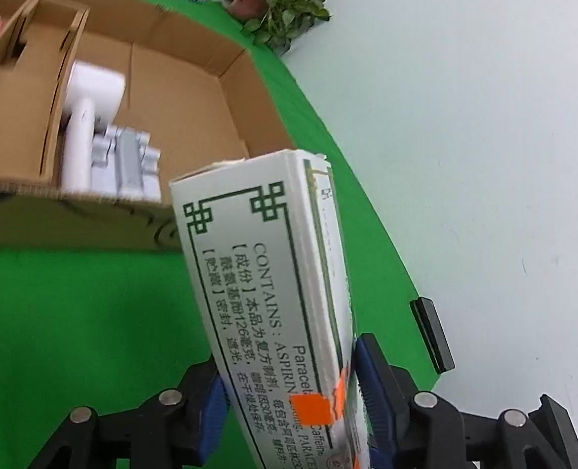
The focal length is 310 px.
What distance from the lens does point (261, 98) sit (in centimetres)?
42.1

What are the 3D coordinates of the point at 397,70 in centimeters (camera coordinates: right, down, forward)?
(29.4, -46.0, 73.7)

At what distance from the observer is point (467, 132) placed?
0.62 meters

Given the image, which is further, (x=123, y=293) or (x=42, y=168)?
(x=123, y=293)

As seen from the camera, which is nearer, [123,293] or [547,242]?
[123,293]

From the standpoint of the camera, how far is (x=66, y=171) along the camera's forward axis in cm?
18.1

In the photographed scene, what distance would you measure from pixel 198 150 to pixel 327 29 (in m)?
0.86

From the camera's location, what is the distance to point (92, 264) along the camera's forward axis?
0.19 m

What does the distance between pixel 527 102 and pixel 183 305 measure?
0.79m

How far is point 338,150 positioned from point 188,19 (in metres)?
0.54

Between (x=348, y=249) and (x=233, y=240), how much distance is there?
1.475ft

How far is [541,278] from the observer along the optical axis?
1.615 ft

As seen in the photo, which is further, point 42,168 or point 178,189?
point 42,168

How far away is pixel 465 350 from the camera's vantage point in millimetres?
584

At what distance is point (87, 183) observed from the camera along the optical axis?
7.19 inches

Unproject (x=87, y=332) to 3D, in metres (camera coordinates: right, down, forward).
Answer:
(-0.131, 0.060, 0.163)

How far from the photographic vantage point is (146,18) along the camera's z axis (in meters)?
0.33

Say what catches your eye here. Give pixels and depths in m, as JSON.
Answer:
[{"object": "green table", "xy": [58, 322], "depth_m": 0.150}, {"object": "orange sticker", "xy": [316, 405], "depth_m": 0.082}, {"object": "white hair dryer", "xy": [88, 109], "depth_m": 0.202}, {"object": "cardboard divider", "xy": [58, 92], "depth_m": 0.162}, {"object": "cardboard box", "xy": [174, 74], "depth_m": 0.395}]
